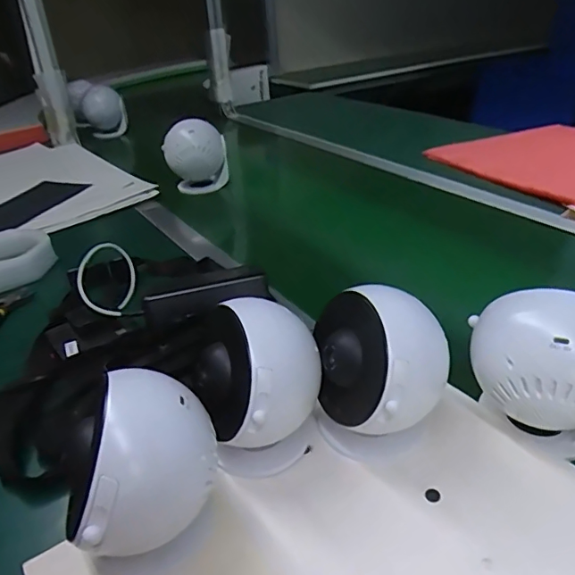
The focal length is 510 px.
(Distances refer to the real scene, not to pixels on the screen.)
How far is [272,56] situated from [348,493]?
2.11 metres

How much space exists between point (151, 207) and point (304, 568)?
0.71m

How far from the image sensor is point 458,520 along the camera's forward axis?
1.113 feet

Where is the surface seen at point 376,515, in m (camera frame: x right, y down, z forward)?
(0.062, 0.158, 0.349)

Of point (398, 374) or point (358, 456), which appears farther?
point (358, 456)

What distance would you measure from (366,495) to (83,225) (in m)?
0.66

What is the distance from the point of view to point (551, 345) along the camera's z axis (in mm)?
334

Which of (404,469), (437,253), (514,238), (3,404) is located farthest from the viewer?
(437,253)

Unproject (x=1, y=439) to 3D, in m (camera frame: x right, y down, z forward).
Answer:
(-0.247, 0.132, 0.435)

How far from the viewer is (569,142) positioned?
0.99 metres

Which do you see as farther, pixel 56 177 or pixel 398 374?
pixel 56 177

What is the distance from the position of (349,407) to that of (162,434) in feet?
0.43

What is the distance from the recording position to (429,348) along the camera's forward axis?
34.9 centimetres

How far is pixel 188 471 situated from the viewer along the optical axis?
0.963ft

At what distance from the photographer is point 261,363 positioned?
33.0 cm

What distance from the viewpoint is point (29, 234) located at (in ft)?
2.36

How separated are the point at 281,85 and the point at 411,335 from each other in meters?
1.88

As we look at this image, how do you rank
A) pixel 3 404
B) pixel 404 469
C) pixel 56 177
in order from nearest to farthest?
pixel 404 469
pixel 3 404
pixel 56 177

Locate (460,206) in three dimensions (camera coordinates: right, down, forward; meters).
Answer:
(0.423, -0.198, 1.238)

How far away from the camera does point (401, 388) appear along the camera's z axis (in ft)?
1.08

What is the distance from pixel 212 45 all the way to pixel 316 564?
1315 millimetres

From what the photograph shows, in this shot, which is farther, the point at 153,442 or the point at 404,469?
the point at 404,469

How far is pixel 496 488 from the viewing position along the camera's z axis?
350mm
